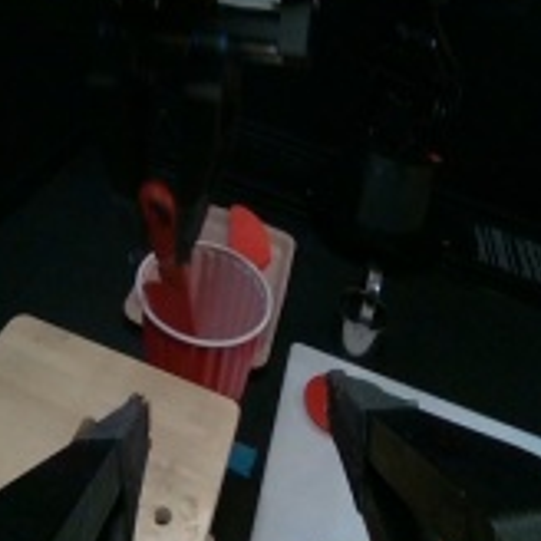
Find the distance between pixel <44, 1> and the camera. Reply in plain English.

In this image, the depth of pixel <44, 1> is roughly 60.8 centimeters.

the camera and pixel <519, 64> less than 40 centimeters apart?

No.

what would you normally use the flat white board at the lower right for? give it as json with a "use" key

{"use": "cutting food on"}

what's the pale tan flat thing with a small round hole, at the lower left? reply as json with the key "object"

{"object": "wooden cutting board"}

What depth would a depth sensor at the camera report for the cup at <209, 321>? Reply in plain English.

Looking through the camera, the cup at <209, 321> is about 43.8 centimeters away.

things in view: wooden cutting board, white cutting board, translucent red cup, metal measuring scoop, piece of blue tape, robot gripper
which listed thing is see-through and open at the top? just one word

cup

